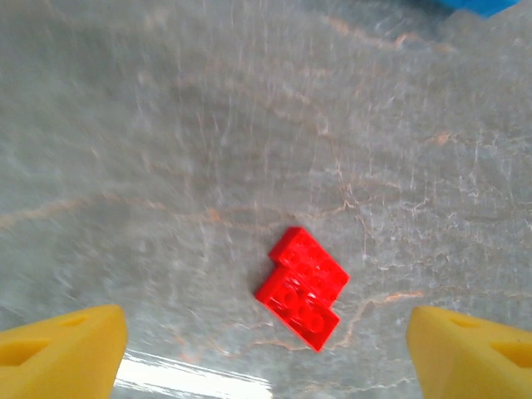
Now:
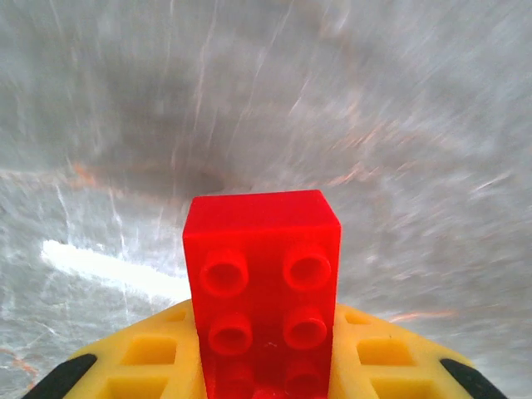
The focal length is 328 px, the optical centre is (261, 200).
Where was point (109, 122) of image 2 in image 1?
[225, 186]
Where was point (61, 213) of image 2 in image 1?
[202, 237]
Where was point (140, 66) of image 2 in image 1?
[238, 158]
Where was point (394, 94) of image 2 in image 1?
[357, 161]
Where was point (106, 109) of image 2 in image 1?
[224, 180]
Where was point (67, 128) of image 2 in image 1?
[206, 191]
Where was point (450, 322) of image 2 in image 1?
[421, 300]
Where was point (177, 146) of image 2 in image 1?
[257, 196]
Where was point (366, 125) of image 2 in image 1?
[347, 178]
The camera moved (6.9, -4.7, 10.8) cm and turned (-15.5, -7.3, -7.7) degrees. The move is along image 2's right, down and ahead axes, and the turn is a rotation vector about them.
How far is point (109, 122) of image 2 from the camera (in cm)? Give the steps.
Match in image 1: (225, 186)
Lens distortion: small
With the camera's turn undone = (225, 186) rotated by (15.5, 7.3, 7.7) degrees = (275, 92)
Disparity in x = 275 − 109 = 166 px
Pixels from centre = 275 − 261 = 14 px
Depth = (focal length × move right − pixels from centre × move ahead) / disparity = (328 × 6.9 − 14 × 10.8) / 166 = (2263.2 − 151.2) / 166 = 2112 / 166 = 12.7 cm
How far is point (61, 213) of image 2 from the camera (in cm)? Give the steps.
Match in image 1: (202, 237)
Lens distortion: small
With the camera's turn undone = (202, 237) rotated by (15.5, 7.3, 7.7) degrees = (246, 143)
Disparity in x = 246 − 61 = 185 px
Pixels from centre = 246 − 261 = -15 px
Depth = (focal length × move right − pixels from centre × move ahead) / disparity = (328 × 6.9 − (-15) × 10.8) / 185 = (2263.2 − (-162)) / 185 = 2425.2 / 185 = 13.1 cm
